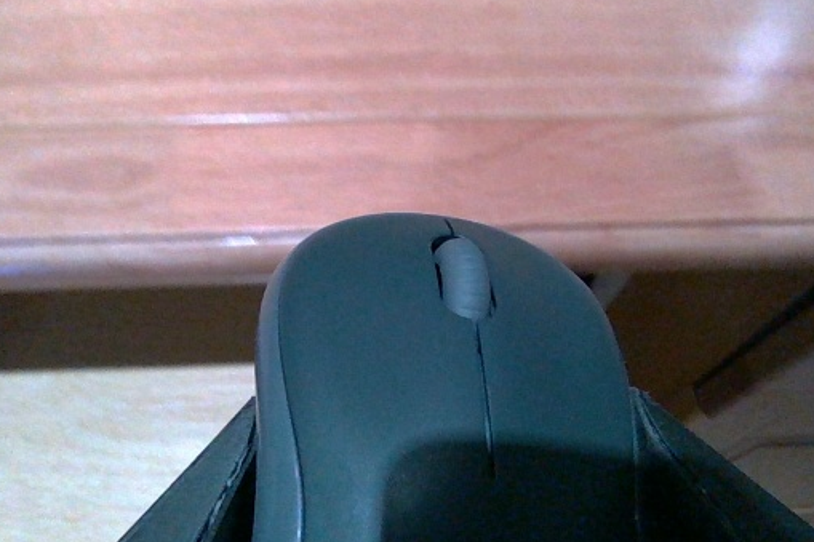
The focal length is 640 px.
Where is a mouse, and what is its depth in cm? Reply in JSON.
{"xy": [446, 506], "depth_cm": 7.1}
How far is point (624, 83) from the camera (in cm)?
21.4
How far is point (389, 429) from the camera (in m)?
0.08
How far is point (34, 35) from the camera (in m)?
0.22
